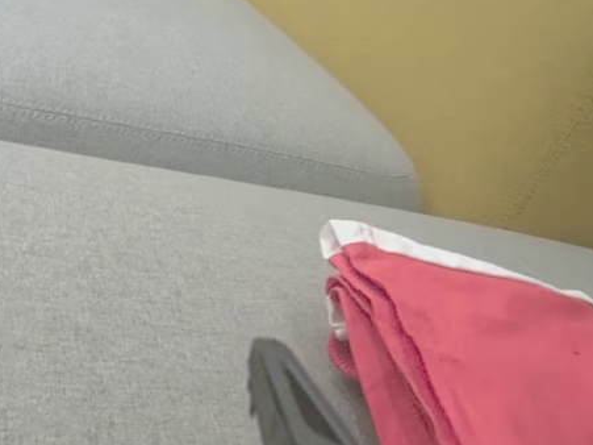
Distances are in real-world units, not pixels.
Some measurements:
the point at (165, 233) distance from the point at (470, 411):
17.3 centimetres.
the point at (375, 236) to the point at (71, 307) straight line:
13.0 centimetres.
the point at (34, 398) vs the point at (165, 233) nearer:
The point at (34, 398).
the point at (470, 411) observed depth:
21.5 centimetres.
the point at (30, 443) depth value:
18.2 centimetres.
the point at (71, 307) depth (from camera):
24.4 centimetres.
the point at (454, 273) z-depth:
29.1 centimetres.
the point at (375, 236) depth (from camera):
28.8 centimetres.
